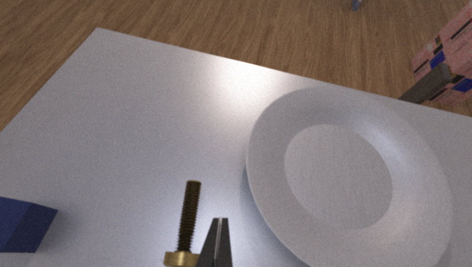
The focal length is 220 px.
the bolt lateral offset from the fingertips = 35 mm left.
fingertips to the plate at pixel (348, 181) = 171 mm.
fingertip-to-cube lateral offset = 164 mm left.
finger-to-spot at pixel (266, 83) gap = 223 mm.
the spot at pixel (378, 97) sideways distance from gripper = 218 mm right.
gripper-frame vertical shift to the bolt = 35 mm down.
